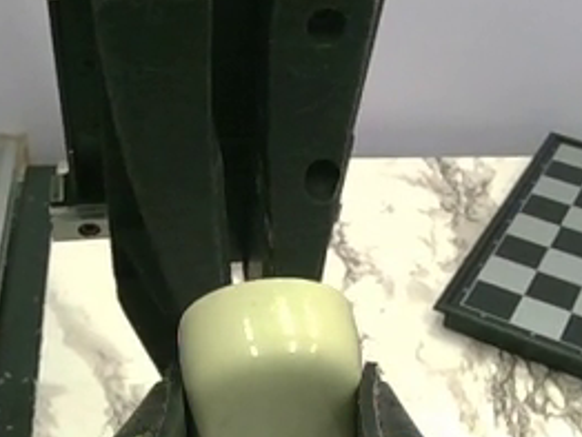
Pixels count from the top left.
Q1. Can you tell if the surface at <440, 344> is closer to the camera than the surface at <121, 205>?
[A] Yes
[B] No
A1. B

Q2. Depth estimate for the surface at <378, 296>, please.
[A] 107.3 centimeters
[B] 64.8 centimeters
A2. B

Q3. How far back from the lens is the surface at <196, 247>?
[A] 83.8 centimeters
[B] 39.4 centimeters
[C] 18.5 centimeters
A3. C

